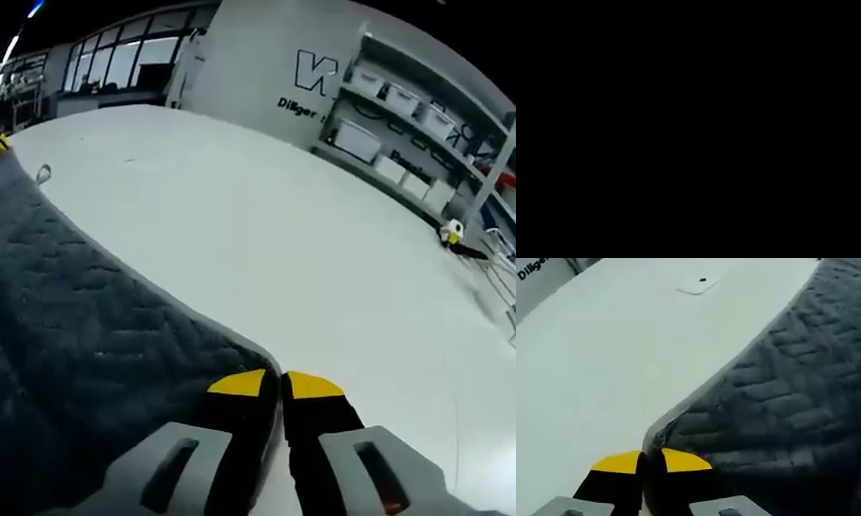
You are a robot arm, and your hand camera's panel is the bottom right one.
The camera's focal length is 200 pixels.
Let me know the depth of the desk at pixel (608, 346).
22 cm
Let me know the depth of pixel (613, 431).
15 cm
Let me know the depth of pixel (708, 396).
13 cm
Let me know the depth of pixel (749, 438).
11 cm
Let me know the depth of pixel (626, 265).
41 cm
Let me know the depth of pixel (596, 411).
17 cm
